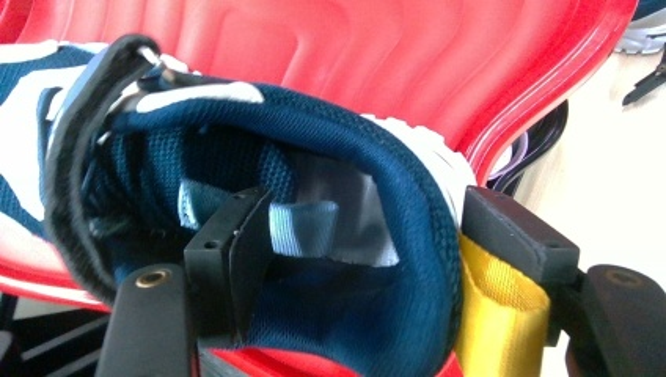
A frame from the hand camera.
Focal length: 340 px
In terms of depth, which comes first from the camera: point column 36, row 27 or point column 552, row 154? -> point column 36, row 27
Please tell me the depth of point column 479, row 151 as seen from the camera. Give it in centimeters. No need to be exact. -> 16
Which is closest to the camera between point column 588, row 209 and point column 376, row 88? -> point column 376, row 88
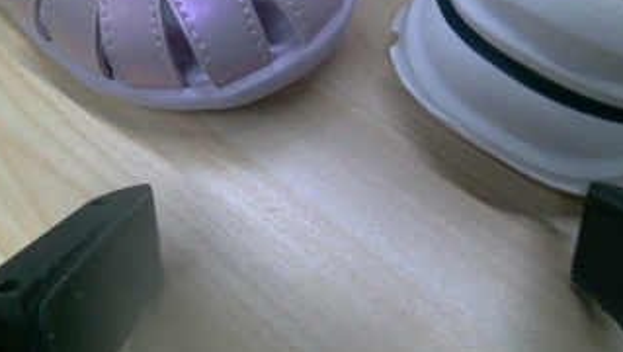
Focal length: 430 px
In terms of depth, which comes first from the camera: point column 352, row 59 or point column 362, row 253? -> point column 362, row 253
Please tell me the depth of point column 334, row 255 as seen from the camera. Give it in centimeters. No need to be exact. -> 10
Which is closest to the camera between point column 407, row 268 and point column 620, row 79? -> point column 620, row 79
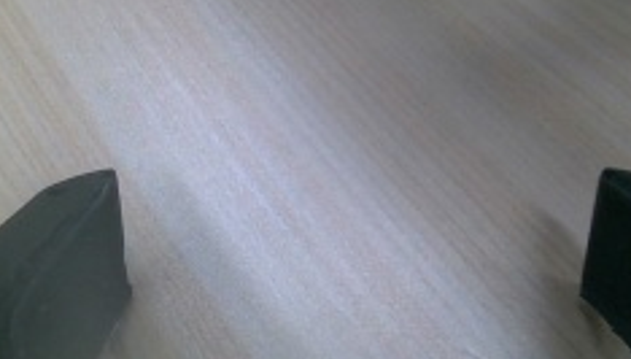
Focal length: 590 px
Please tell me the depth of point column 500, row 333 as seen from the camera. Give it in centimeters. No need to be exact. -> 10
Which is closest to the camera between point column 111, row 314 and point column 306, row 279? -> point column 111, row 314
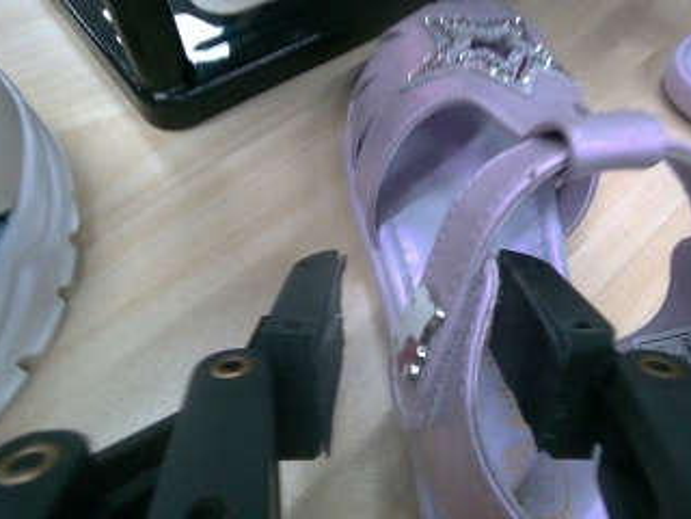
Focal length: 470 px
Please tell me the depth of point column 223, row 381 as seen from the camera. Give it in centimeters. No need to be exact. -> 7
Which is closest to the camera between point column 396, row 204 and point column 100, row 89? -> point column 396, row 204
